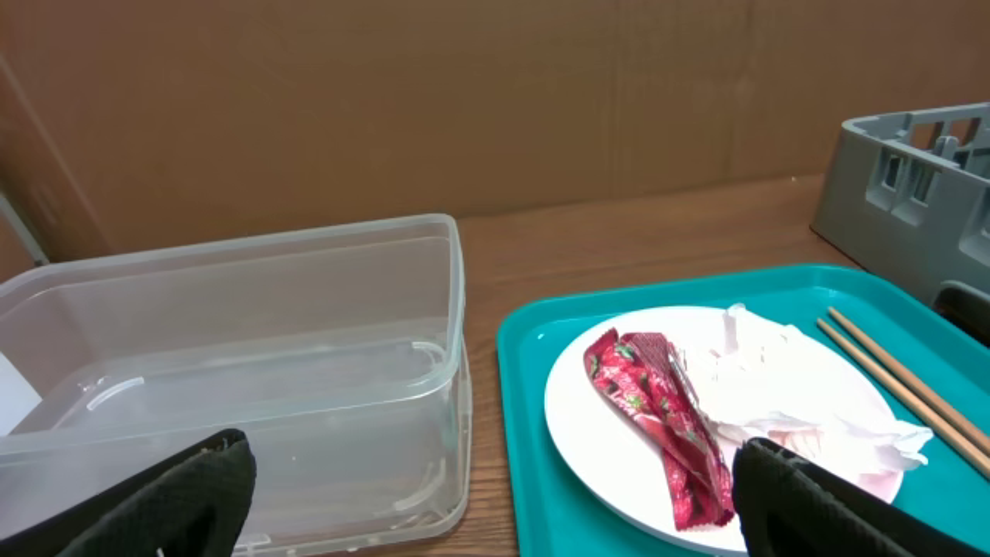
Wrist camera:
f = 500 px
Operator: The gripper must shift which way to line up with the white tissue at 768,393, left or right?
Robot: Right.
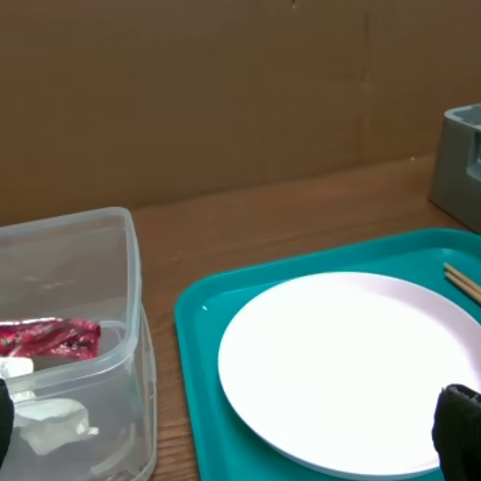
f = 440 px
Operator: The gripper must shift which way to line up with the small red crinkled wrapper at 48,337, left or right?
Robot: Left.
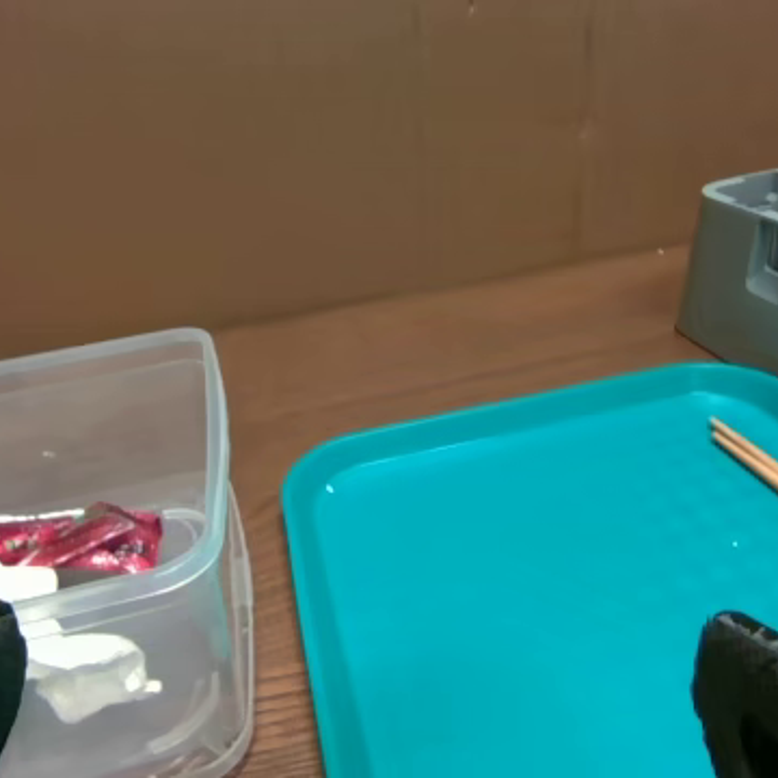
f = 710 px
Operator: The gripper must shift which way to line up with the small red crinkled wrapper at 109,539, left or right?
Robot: Left.
